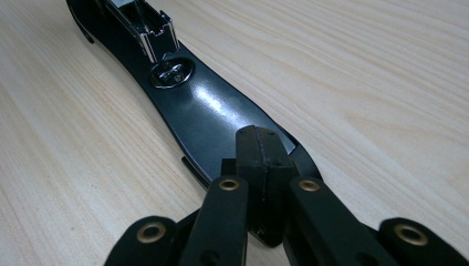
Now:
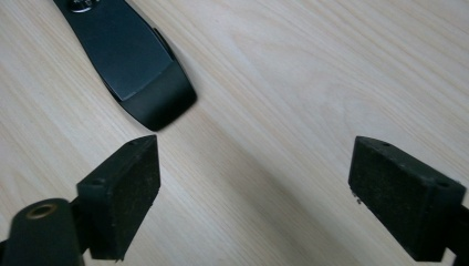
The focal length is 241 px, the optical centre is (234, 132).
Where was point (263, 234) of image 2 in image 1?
out of view
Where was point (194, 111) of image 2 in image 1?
hidden
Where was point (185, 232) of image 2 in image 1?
out of view
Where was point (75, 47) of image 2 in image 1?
[147, 126]
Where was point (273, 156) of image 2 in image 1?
out of view
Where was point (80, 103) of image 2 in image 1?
[149, 200]
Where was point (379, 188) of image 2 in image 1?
on the gripper
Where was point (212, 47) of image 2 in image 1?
[326, 129]
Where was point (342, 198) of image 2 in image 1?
out of view
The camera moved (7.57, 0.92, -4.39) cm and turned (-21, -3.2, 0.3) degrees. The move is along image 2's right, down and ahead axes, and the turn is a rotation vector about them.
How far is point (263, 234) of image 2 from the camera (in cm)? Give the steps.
In image 1: out of view, so can't triangulate
Depth ≈ 14.6 cm
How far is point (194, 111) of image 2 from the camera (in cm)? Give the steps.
In image 1: hidden, so can't triangulate
Depth ≈ 16.3 cm
